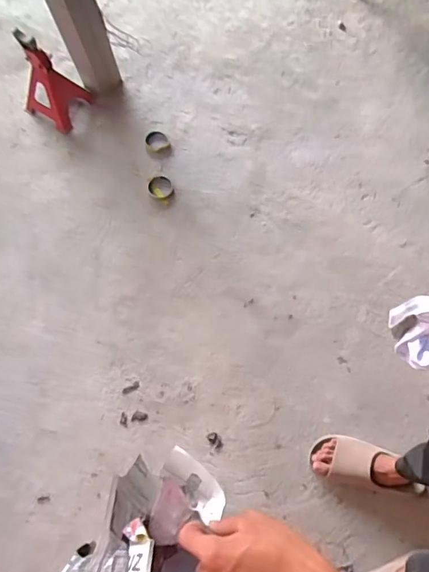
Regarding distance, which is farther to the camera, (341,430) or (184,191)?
(184,191)

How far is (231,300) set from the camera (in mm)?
1393

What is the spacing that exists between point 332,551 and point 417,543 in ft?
0.730

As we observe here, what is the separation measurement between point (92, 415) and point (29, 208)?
28.17 inches

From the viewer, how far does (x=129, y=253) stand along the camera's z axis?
57.14 inches

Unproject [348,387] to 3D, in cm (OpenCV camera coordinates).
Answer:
(38.8, 29.4, 132.8)

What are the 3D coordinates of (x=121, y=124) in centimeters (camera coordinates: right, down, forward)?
(-32.7, -57.1, 161.6)

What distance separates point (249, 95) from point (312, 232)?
609 mm

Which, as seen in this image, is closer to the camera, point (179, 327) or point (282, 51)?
point (179, 327)

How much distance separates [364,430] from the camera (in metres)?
1.296

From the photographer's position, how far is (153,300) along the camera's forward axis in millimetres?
1406

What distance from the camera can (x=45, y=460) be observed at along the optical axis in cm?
126.0

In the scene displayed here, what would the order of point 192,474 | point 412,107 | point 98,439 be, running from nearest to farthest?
point 192,474
point 98,439
point 412,107

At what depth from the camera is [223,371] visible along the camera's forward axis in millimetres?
1326

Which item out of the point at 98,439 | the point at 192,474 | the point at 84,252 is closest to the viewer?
the point at 192,474

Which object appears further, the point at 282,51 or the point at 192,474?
the point at 282,51

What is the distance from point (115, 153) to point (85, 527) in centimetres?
115.9

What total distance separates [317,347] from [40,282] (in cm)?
87.9

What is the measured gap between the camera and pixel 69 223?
1489 millimetres

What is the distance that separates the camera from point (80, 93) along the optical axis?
1.600m

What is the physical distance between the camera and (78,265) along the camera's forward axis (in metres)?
1.446

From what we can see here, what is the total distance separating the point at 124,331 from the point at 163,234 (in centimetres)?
33.1

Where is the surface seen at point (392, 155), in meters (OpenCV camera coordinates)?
(0.638, -0.470, 1.649)
